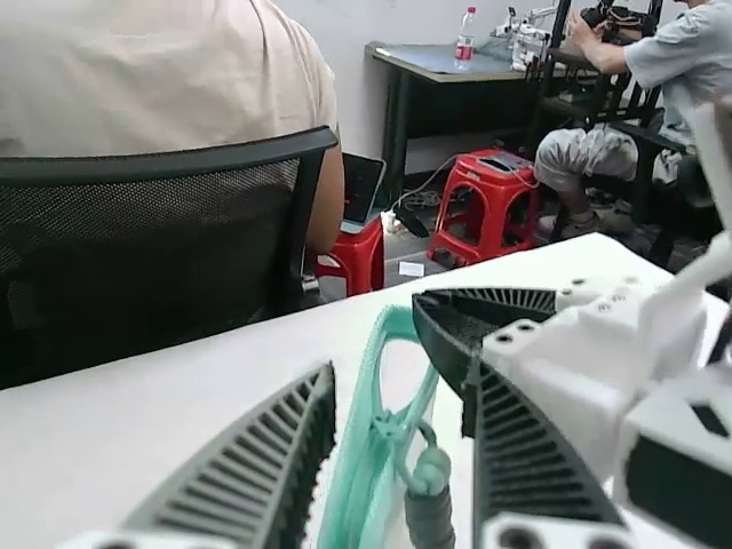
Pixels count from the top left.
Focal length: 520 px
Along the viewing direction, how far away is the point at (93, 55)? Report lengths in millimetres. around 542mm
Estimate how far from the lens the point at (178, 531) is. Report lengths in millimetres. around 79mm
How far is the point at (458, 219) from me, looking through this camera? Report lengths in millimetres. around 2259mm
